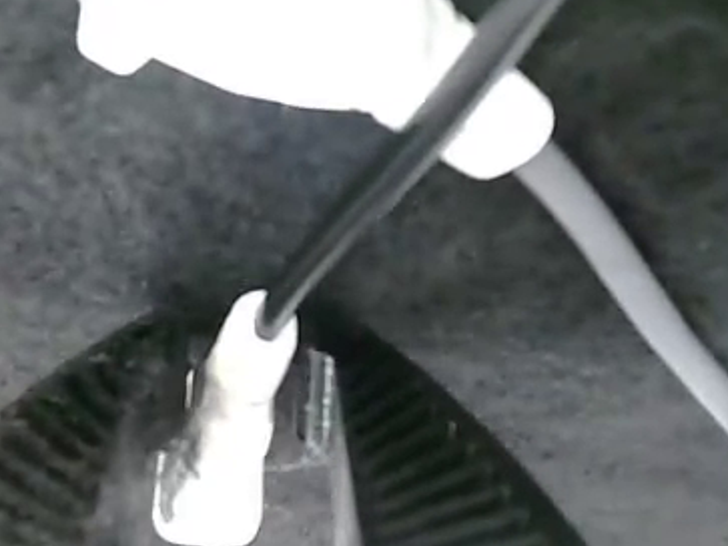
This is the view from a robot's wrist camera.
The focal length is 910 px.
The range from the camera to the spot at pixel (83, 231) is 4 inches.
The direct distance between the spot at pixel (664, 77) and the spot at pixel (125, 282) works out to 3 inches.
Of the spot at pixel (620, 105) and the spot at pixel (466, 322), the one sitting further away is the spot at pixel (466, 322).
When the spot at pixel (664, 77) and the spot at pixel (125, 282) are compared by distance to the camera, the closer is the spot at pixel (664, 77).
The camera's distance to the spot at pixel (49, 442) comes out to 4 inches.
